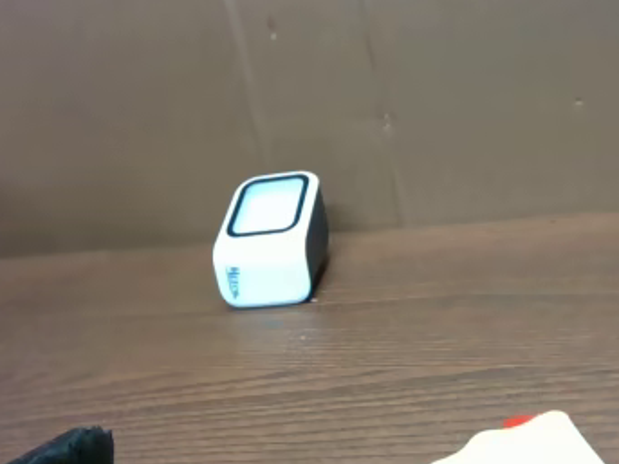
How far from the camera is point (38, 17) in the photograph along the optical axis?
703 mm

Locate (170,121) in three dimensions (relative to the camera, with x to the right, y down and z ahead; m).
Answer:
(-0.155, -0.125, 0.699)

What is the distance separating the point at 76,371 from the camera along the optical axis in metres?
0.527

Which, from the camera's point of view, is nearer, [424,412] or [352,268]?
[424,412]

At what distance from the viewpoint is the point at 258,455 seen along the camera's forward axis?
37.0cm

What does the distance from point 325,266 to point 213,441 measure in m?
0.242

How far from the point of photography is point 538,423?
0.275m

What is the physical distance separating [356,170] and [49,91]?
1.251 feet

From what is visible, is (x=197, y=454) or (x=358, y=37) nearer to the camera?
(x=197, y=454)

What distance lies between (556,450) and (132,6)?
60.4 cm

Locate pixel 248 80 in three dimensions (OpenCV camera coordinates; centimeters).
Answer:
(-6.2, -16.1, 64.3)

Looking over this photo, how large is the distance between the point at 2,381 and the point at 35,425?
0.094 metres

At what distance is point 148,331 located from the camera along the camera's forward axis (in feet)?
1.843

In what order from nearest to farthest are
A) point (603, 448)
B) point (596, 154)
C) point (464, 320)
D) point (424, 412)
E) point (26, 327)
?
point (603, 448) → point (424, 412) → point (464, 320) → point (596, 154) → point (26, 327)

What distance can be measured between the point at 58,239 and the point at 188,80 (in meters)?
0.317

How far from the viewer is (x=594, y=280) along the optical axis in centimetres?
45.0

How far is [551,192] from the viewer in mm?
574

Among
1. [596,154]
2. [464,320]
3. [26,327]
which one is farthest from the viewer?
[26,327]

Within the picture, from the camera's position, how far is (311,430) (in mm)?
379

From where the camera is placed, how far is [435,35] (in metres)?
0.553

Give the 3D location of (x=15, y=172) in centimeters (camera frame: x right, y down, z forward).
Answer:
(-37.4, -7.6, 81.4)

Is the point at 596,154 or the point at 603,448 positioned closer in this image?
the point at 603,448

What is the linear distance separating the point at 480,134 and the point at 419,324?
0.738 ft
